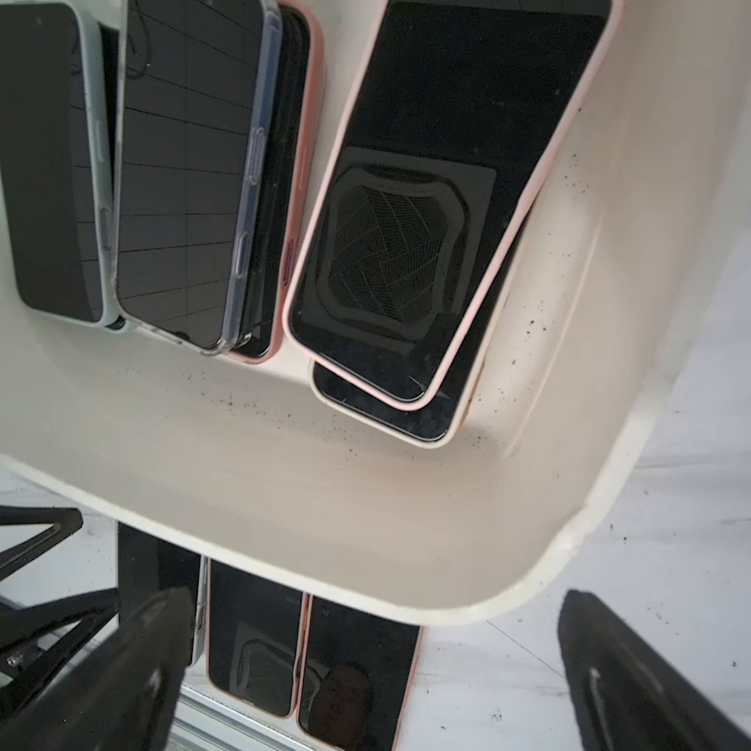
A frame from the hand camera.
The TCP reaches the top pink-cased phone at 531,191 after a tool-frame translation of 5 centimetres right, 8 centimetres up and 9 centimetres forward.
